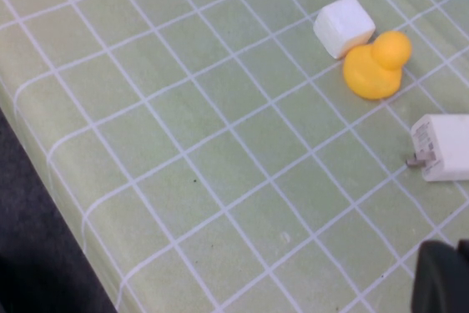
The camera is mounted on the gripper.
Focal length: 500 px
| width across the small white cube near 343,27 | 4.3cm |
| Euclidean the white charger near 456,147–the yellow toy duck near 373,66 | 8.7cm |
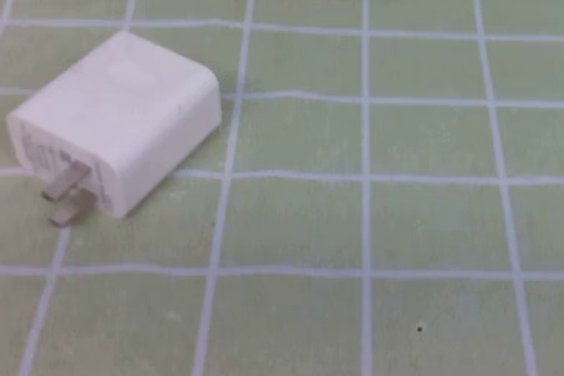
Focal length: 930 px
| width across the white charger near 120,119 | 6.4cm |
